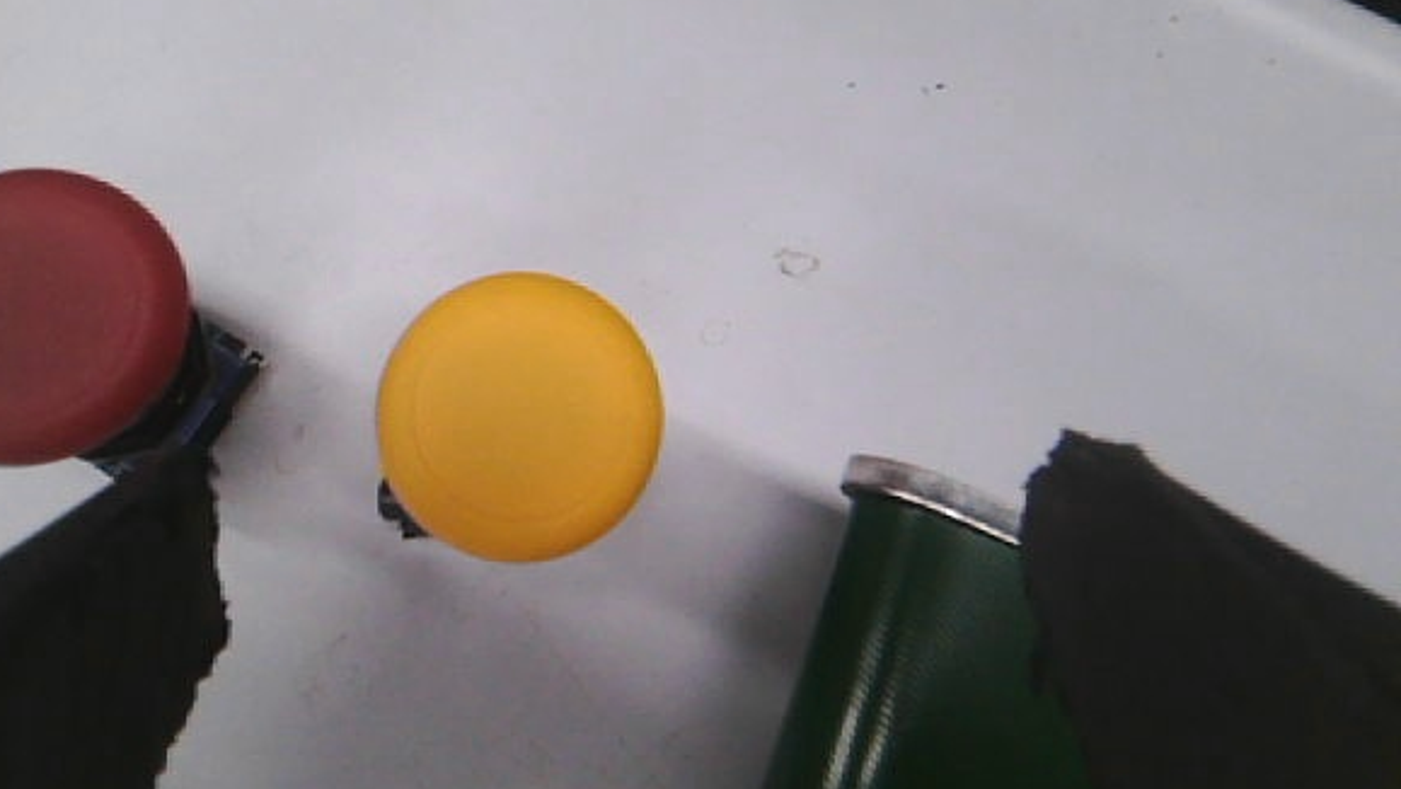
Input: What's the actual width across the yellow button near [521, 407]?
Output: 38 millimeters
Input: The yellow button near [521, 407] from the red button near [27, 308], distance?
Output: 64 millimeters
